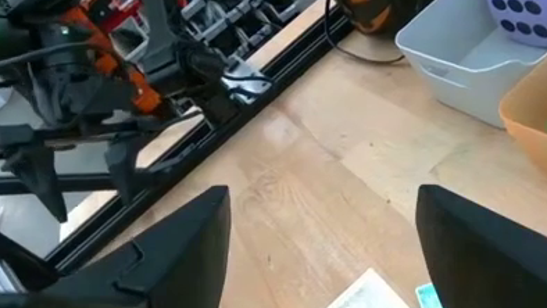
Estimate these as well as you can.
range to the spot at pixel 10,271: 0.615m
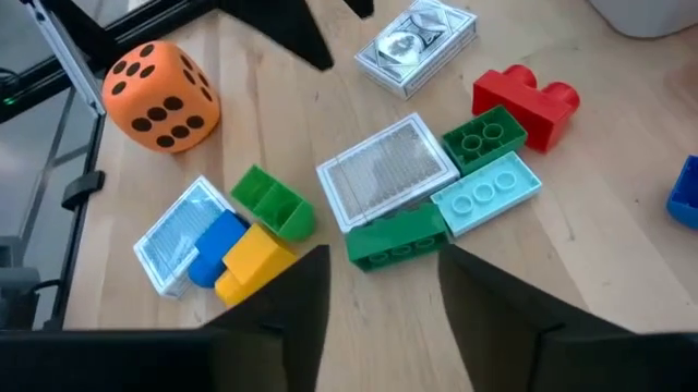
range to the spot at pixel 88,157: 0.436m
